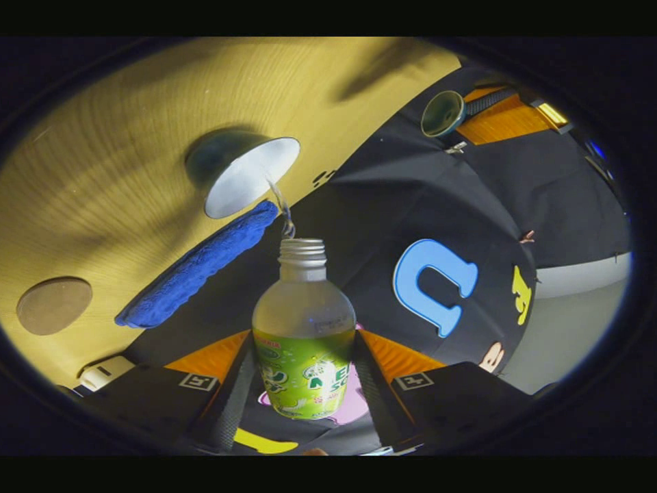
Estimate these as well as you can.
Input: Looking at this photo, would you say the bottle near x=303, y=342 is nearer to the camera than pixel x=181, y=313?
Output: Yes.
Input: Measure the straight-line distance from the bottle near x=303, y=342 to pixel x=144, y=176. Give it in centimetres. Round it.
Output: 15 cm.
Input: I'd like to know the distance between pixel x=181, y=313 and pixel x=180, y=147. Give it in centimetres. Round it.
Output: 45 cm.
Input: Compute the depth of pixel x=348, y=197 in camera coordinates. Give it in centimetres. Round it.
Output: 53 cm.
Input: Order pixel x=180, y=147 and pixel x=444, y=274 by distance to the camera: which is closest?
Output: Pixel x=180, y=147.
